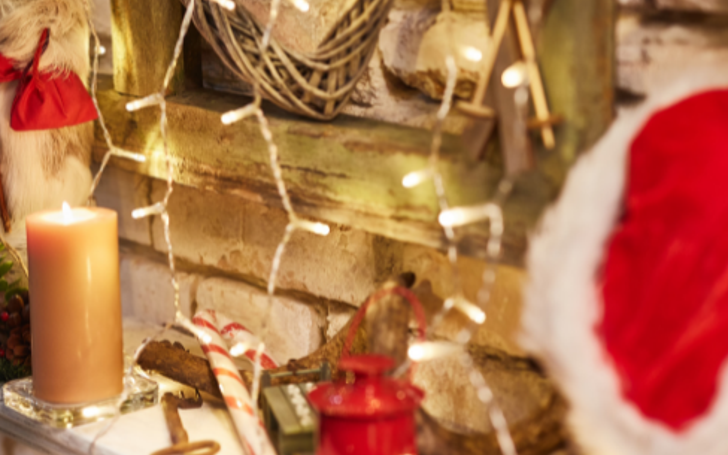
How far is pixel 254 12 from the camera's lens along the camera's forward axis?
116cm

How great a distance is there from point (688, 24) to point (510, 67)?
0.48 feet

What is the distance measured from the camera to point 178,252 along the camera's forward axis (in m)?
1.31

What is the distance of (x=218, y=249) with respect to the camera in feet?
4.13

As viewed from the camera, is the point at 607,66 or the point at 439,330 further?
the point at 439,330

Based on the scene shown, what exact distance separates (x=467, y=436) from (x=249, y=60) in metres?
0.42

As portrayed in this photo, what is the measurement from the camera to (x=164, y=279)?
133cm

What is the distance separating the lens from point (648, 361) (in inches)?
27.8

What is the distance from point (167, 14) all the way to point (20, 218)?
295 millimetres

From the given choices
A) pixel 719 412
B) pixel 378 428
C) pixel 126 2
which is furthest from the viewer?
pixel 126 2

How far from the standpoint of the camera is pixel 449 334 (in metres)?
1.05

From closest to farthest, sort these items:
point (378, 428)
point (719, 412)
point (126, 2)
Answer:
point (719, 412) < point (378, 428) < point (126, 2)

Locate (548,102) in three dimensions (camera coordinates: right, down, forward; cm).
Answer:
(15, -10, 85)

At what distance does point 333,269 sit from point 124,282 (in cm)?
39

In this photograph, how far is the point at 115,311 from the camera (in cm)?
107

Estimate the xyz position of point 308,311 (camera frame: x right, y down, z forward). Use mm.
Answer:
(-63, 93, 1167)

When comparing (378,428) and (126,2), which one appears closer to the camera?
(378,428)

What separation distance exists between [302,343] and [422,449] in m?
0.30

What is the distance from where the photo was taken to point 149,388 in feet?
3.64

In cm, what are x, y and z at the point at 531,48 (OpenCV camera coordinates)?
(13, -14, 83)

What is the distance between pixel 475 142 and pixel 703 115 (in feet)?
0.69

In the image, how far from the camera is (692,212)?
70cm

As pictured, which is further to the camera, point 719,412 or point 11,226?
point 11,226
